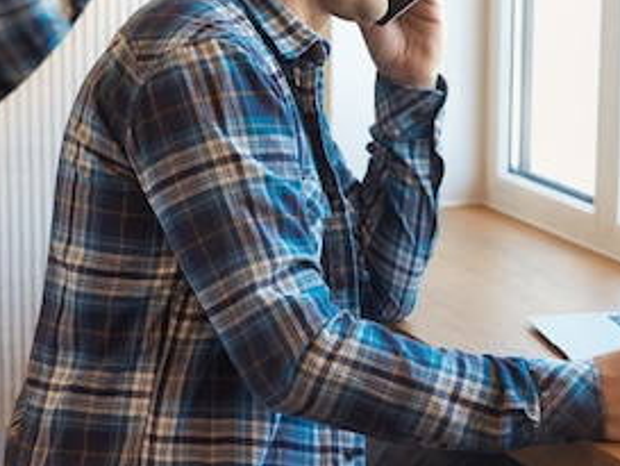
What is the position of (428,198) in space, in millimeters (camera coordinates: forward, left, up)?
(2190, -142, 41)

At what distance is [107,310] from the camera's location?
1.72 m

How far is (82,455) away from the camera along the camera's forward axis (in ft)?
5.63

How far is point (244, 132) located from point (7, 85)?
1.18 m

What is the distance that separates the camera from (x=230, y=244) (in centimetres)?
161

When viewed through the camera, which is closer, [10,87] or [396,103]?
[396,103]

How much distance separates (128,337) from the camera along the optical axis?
173 centimetres

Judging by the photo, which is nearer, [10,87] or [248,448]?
[248,448]

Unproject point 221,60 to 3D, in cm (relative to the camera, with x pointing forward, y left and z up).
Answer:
(166, 8, 16)

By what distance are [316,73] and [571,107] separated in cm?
102

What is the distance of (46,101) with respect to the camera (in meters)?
2.78

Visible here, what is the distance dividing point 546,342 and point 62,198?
25.5 inches

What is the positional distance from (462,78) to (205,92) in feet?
4.55

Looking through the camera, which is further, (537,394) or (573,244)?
(573,244)

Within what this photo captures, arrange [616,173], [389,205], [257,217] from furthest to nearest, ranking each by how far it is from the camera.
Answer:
[616,173] → [389,205] → [257,217]

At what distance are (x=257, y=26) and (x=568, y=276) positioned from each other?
82 centimetres

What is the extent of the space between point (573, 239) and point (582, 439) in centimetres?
101

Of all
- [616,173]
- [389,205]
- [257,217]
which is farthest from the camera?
[616,173]

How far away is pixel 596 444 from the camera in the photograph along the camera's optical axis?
1.74m

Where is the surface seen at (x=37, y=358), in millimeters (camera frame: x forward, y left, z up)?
(1765, 263, -121)

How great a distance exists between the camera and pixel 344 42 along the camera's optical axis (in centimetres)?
289

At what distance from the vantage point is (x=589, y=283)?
8.03 ft

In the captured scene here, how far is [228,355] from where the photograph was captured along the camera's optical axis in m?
1.70
